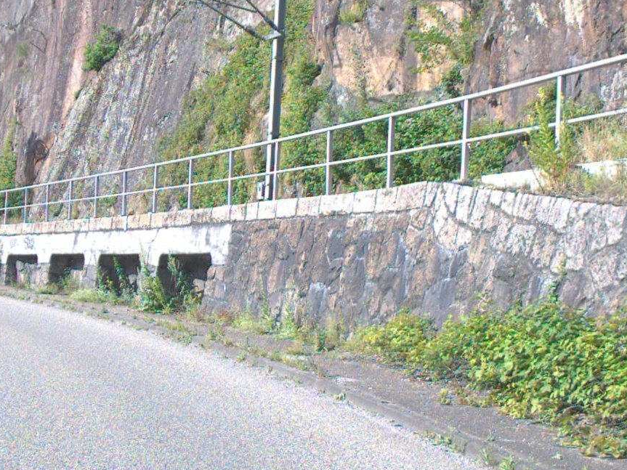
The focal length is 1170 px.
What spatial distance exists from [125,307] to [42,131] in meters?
33.1

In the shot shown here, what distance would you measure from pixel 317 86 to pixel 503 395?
24.4m

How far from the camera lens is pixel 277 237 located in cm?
2008

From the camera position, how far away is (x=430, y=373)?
43.0 feet

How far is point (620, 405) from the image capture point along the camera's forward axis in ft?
30.6

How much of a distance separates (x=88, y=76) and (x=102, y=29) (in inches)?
92.6

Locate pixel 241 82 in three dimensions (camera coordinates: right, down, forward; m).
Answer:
(-2.54, -5.12, 41.21)

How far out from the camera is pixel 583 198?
11.9 meters

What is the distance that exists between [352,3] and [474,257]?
20473 mm

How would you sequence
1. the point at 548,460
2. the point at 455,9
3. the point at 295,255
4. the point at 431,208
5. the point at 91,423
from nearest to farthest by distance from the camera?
the point at 548,460 < the point at 91,423 < the point at 431,208 < the point at 295,255 < the point at 455,9

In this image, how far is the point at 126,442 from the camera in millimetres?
9577

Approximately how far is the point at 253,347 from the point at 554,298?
606 cm

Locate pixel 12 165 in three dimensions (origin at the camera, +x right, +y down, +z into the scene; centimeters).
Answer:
(-1556, -341, 5968)

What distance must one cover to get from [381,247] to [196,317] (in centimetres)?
651

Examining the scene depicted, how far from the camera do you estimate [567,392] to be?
10203 millimetres

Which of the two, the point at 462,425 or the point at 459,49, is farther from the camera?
the point at 459,49

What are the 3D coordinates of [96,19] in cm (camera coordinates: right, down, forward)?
(-1074, -1019, 5744)

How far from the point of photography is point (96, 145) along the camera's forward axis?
51.6 meters

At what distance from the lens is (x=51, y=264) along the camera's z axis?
31.8 meters

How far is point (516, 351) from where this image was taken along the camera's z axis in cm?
1077

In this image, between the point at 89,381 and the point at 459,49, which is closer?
the point at 89,381

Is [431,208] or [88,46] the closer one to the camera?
[431,208]

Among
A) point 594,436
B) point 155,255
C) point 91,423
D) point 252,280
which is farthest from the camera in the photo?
point 155,255
